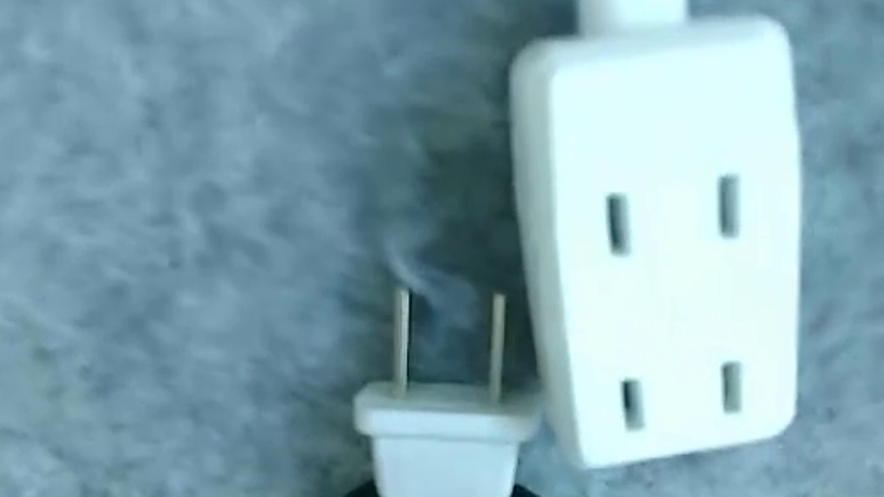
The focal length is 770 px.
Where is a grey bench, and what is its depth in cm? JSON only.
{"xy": [143, 194], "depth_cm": 9.4}
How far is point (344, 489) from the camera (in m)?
0.111
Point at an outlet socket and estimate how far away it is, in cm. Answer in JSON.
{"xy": [663, 239], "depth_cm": 8.1}
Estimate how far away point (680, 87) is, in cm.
7.6
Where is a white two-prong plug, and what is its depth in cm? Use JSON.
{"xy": [443, 451], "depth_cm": 9.9}
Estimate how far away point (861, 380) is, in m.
0.107
